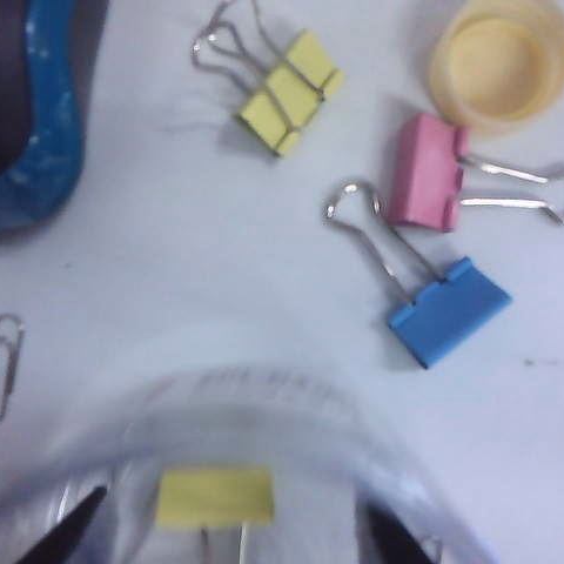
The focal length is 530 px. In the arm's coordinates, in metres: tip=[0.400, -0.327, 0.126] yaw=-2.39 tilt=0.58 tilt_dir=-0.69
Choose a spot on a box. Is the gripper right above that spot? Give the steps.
Box: pixel (253, 405)
Spot straight below the gripper: (260, 444)
Offset right in the image: about -0.002 m
Offset up in the image: about 0.009 m
Image right, in the arm's axes = (cos(yaw), sin(yaw)) = (cos(-2.39), sin(-2.39)) = (-0.731, -0.683)
Image up, in the arm's axes = (-sin(yaw), cos(yaw)) = (0.683, -0.731)
Move = offset right * image right + offset up * image up = -0.002 * (-0.731, -0.683) + 0.009 * (0.683, -0.731) = (0.008, -0.005) m
Target = tip + move = (0.400, -0.327) + (0.008, -0.005) = (0.408, -0.332) m
Length of the move = sqrt(0.008^2 + (-0.005)^2) = 0.009 m
Lined up (within 0.02 m)? 0.009 < 0.02, so yes
